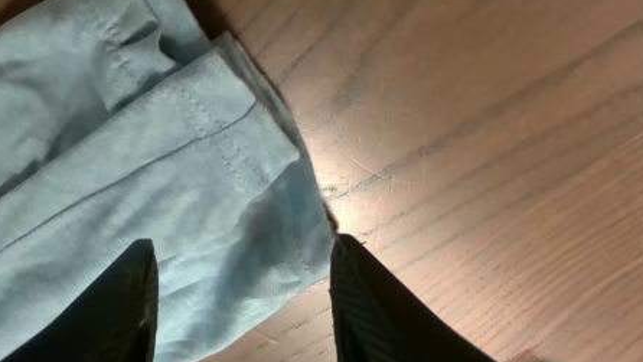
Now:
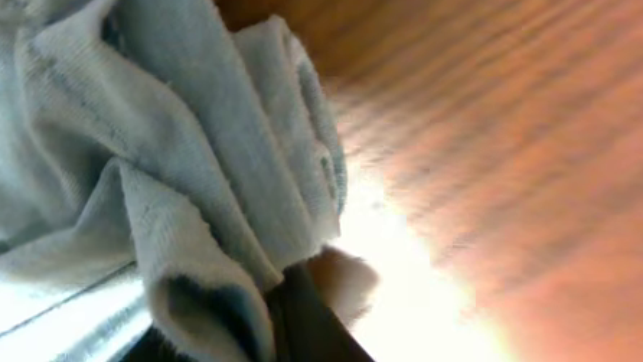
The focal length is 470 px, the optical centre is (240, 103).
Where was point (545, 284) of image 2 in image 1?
[410, 25]
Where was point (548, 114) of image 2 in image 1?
out of view
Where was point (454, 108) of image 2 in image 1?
out of view
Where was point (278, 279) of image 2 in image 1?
on the gripper
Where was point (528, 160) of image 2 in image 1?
out of view
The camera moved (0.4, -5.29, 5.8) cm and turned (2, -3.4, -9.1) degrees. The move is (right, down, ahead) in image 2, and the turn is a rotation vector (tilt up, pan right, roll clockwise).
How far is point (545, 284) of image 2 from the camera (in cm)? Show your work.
In image 1: (410, 25)
Lens distortion: small
Corrected for the turn = (410, 25) rotated by (-2, 3.4, 9.1) degrees = (451, 71)
Disparity in y = 71 - 284 = -213 px
Pixels from centre = 71 - 103 = -32 px
Depth = (focal length × move down - pixels from centre × move ahead) / disparity = (470 × (-5.29) - (-32) × 5.8) / (-213) = (-2486.3 - (-185.6)) / (-213) = -2300.7 / (-213) = 10.8 cm
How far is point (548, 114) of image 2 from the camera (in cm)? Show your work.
In image 1: out of view, so can't triangulate
Estimated depth ≈ 9.1 cm
